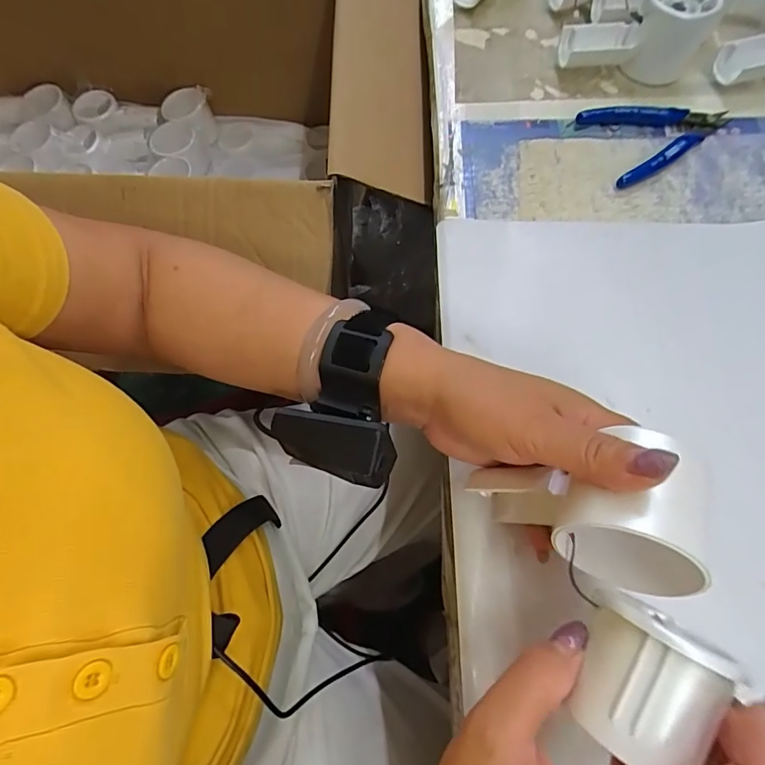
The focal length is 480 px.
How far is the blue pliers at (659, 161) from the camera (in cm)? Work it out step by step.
Edges: (573, 122), (727, 122)
Actual size across the line of sight ≈ 12.8 cm
Size in pixels = 727 - 573 = 154 px
Depth = focal length · actual size / size in pixels = 480 · 12.8 / 154 = 39.9 cm
